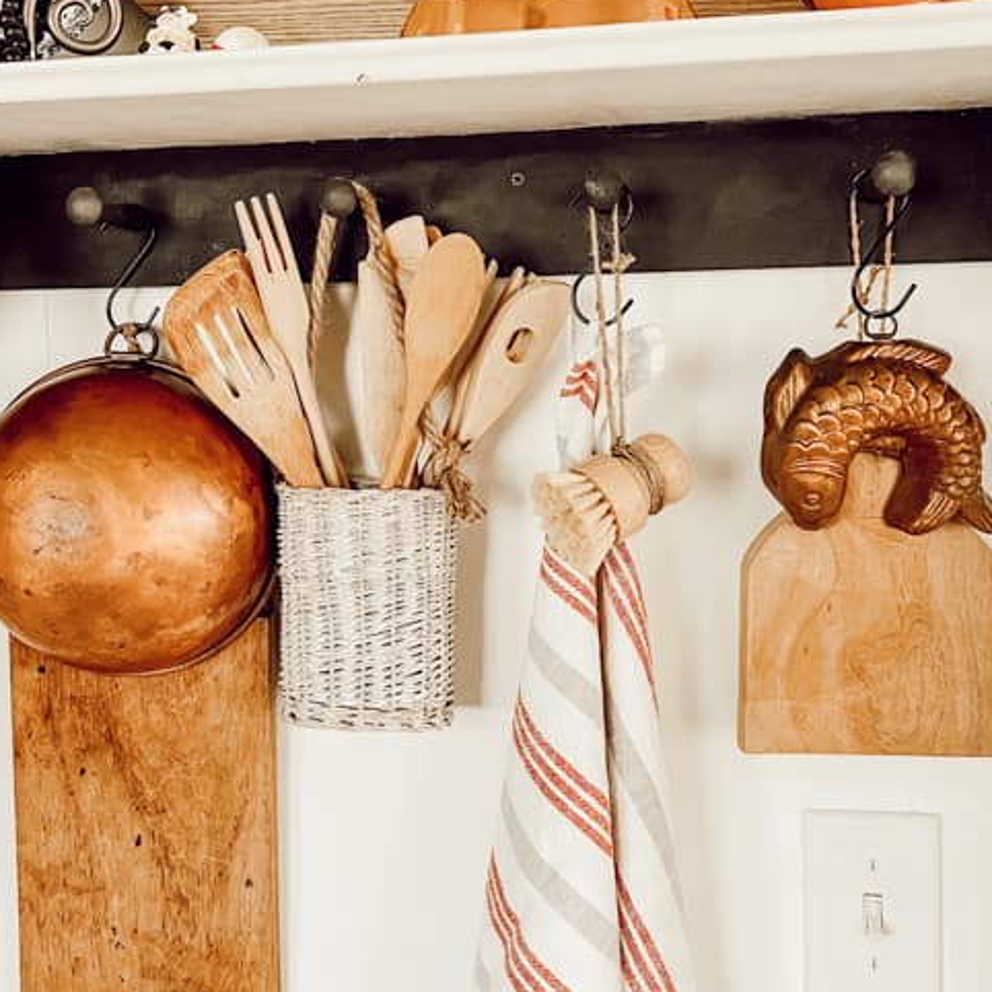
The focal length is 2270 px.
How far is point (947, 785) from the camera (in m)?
1.28
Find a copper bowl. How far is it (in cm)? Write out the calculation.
Location: (120, 517)
Endpoints: (25, 390), (219, 645)
Apparent size = √((219 - 25)² + (645 - 390)²) = 320 px
True size ≈ 17.5 cm
Distance from the camera = focal length · true size / apparent size = 2270 · 17.5 / 320 = 124.1 cm
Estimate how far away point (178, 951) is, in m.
1.34
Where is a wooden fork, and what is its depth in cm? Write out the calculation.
Location: (287, 313)
Endpoints: (254, 198), (334, 484)
Apparent size = √((334 - 254)² + (484 - 198)²) = 297 px
True size ≈ 16.4 cm
Distance from the camera = focal length · true size / apparent size = 2270 · 16.4 / 297 = 125.3 cm
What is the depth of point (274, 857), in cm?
133.3
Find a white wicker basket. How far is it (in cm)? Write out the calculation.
Location: (367, 608)
Endpoints: (361, 490), (371, 727)
Apparent size = √((371 - 361)² + (727 - 490)²) = 237 px
True size ≈ 12.8 cm
Distance from the camera = focal length · true size / apparent size = 2270 · 12.8 / 237 = 122.6 cm
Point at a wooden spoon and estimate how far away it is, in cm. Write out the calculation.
Location: (435, 336)
Endpoints: (390, 486), (464, 235)
Apparent size = √((464 - 390)² + (486 - 235)²) = 262 px
True size ≈ 14.2 cm
Distance from the camera = focal length · true size / apparent size = 2270 · 14.2 / 262 = 123.0 cm
